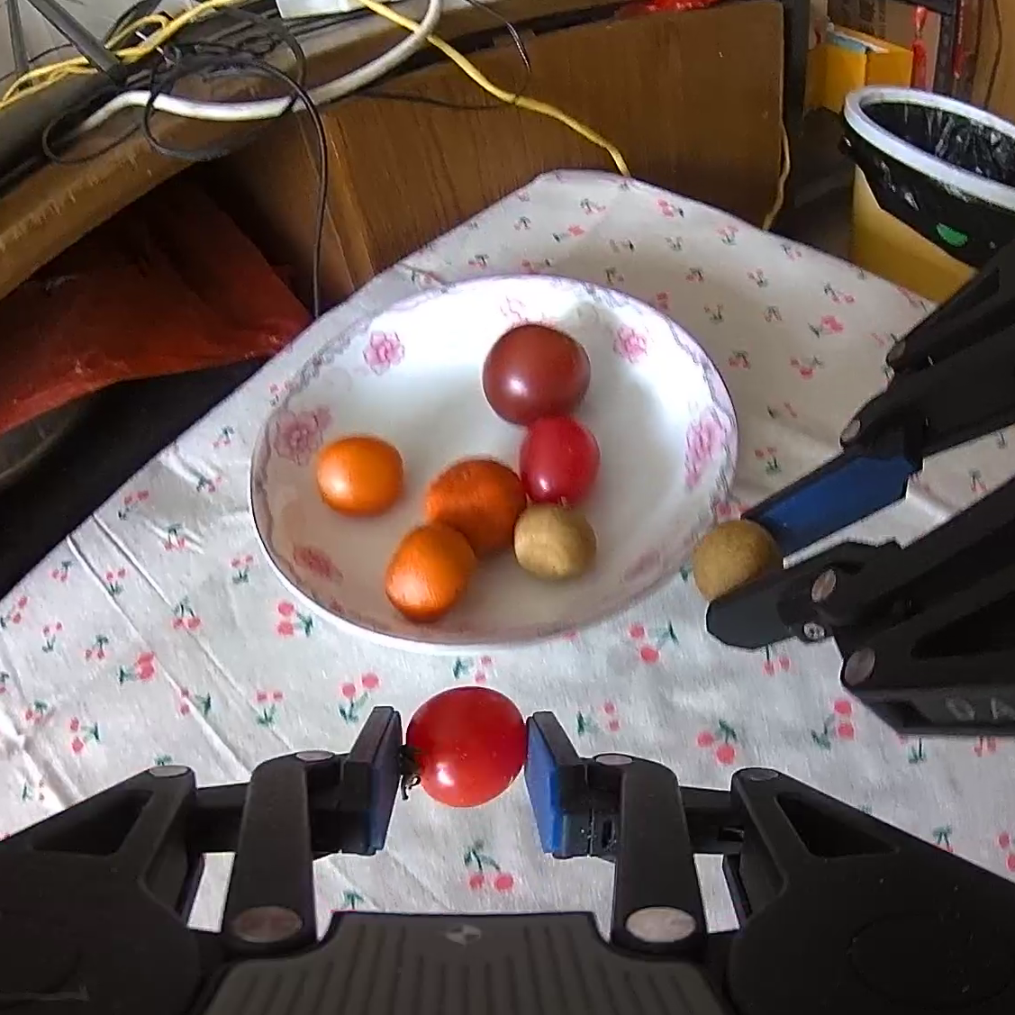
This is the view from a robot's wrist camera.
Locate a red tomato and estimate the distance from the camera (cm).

(465,745), 14.2 cm

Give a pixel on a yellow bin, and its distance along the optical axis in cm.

(945,179), 34.0 cm

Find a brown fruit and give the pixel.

(555,540)

